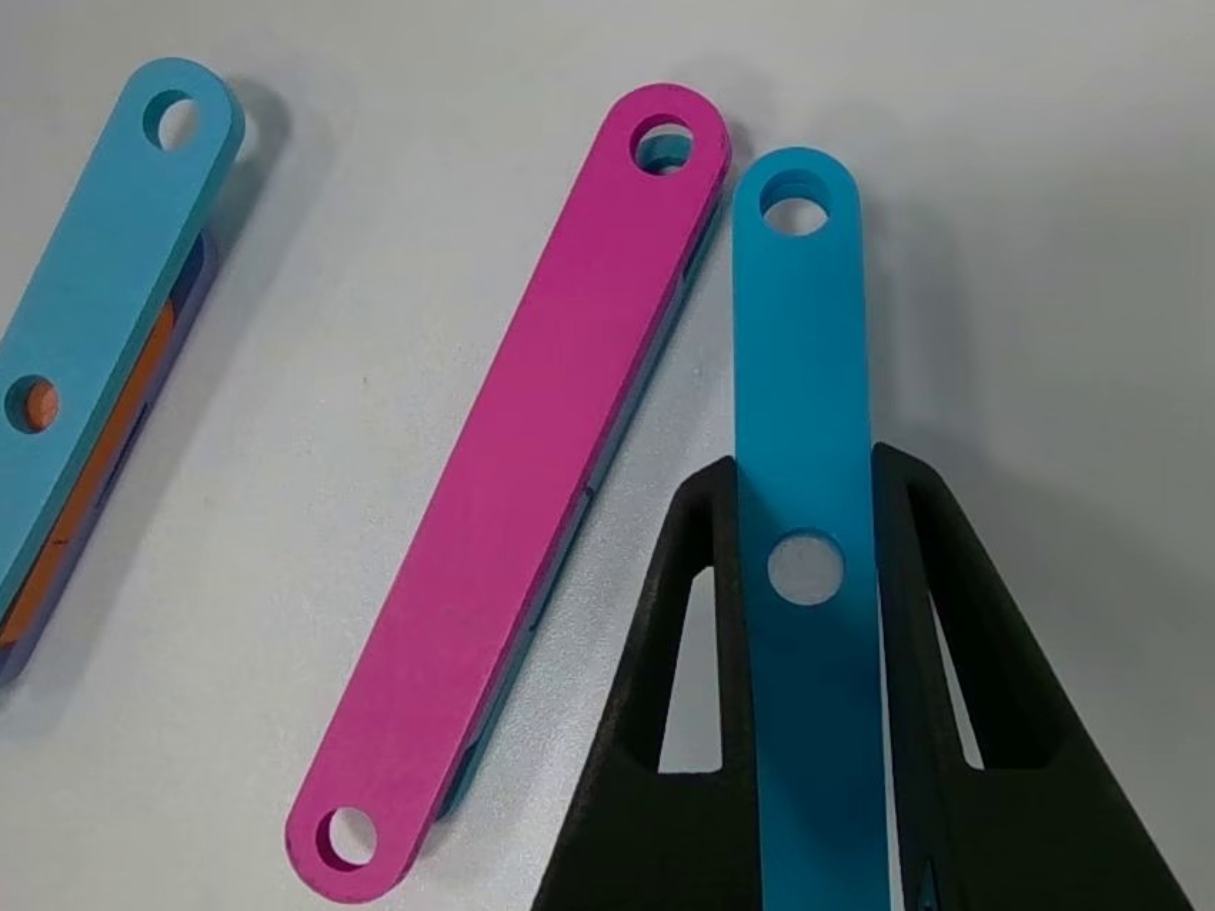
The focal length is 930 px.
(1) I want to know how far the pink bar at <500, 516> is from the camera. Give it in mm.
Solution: 136
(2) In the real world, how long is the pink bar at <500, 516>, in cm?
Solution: 13.0
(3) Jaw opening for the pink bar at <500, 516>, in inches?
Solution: 0.8
